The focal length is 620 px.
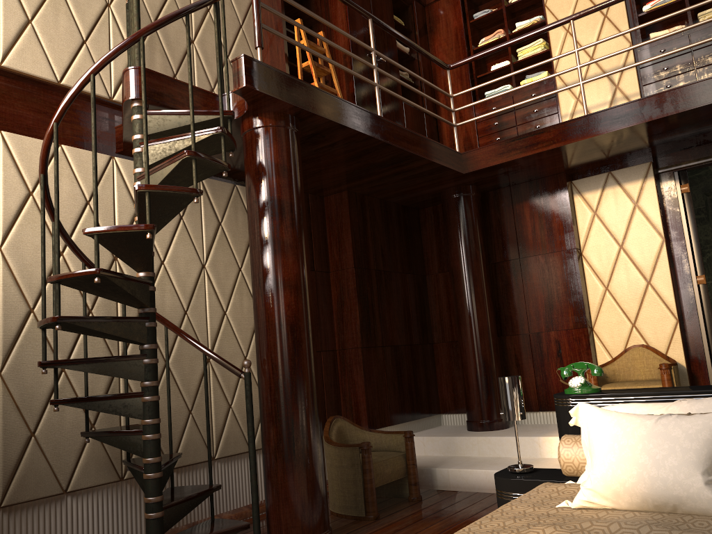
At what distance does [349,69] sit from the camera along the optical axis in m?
3.70

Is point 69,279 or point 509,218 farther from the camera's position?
point 509,218

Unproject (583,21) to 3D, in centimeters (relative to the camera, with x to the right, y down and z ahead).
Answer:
(181, -195, 491)

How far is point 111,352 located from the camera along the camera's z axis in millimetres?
3288

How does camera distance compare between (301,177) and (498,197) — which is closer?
(301,177)

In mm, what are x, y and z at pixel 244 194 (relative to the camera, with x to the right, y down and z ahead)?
(-768, -500, 4242)

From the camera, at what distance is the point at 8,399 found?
2.84 m

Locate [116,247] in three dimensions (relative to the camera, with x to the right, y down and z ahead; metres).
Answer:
(-1.02, -0.08, 2.62)

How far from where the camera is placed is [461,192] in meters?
4.95

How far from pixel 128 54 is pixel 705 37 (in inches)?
156

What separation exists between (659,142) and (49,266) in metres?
3.95

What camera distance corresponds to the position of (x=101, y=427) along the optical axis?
3.17 meters

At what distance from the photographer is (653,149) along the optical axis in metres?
4.46

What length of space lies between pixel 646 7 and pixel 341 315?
336cm

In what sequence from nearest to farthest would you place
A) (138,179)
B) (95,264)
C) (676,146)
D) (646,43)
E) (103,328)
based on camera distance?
(95,264) < (103,328) < (138,179) < (646,43) < (676,146)

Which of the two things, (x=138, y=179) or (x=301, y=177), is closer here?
(x=138, y=179)

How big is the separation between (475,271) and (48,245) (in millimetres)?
3049

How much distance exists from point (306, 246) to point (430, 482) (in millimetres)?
1922

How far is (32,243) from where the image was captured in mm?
3039

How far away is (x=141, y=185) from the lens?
8.23 ft

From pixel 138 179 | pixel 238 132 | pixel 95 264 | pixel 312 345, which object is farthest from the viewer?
pixel 238 132

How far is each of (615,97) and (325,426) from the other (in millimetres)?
3277

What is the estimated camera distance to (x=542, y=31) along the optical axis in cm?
437
